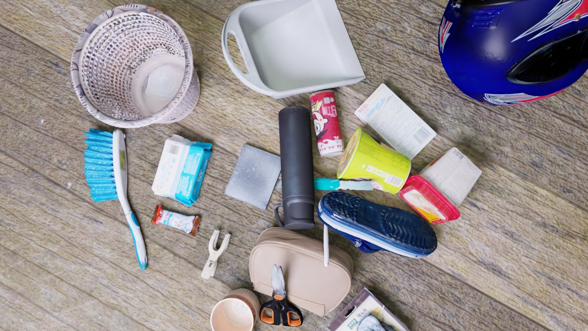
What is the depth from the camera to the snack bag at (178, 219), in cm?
90.6
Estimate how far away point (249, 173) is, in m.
0.898
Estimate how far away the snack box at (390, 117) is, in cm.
88.9
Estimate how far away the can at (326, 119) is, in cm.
88.5
